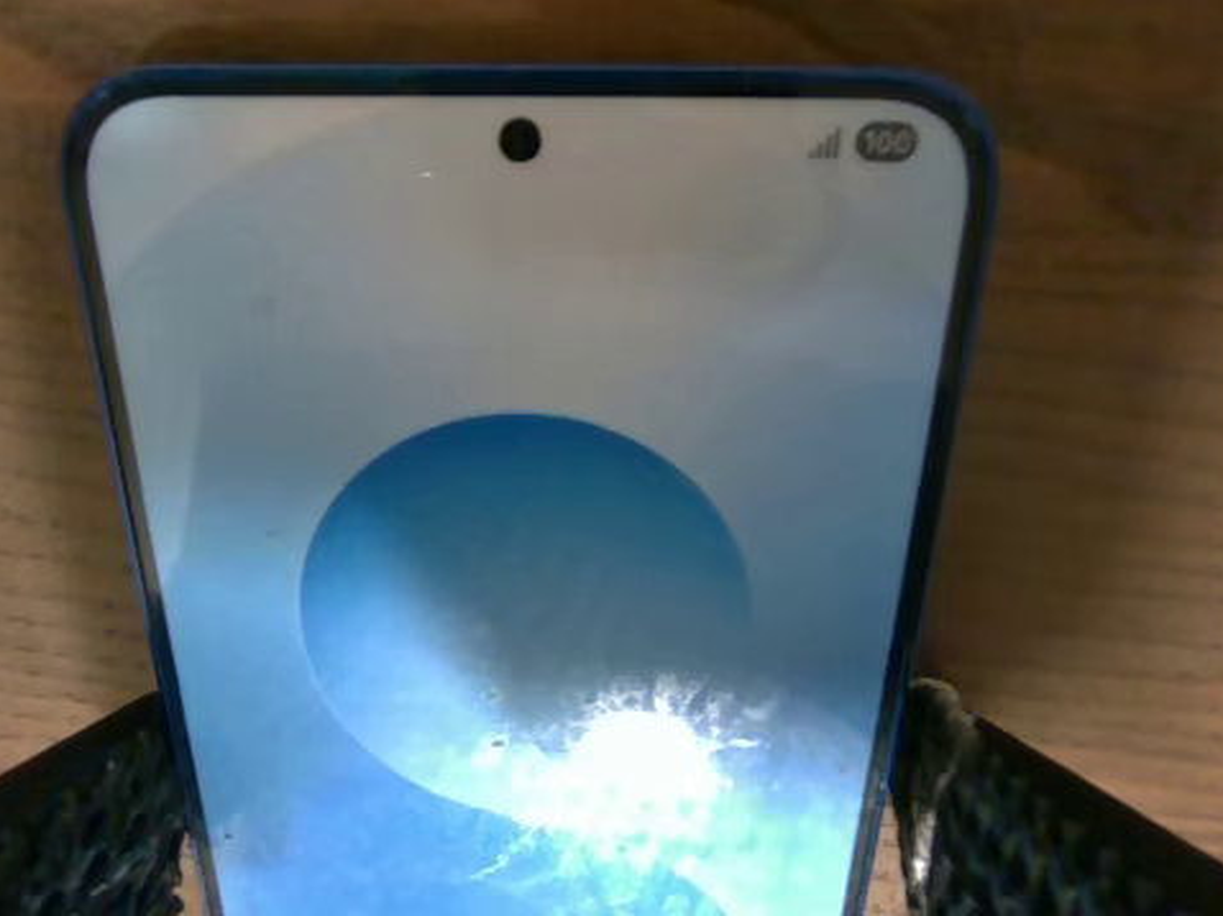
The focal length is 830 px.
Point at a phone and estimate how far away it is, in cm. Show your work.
Pixel: (533, 315)
Opposite edges: (121, 491), (940, 491)
Span in pixels = 940 − 121 = 819 px
Real span ≈ 7.7 cm
Depth = focal length × real span / span in pixels = 830 × 7.7 / 819 = 7.8 cm
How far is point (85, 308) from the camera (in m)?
0.077
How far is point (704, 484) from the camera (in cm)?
7.7
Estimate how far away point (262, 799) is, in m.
0.090
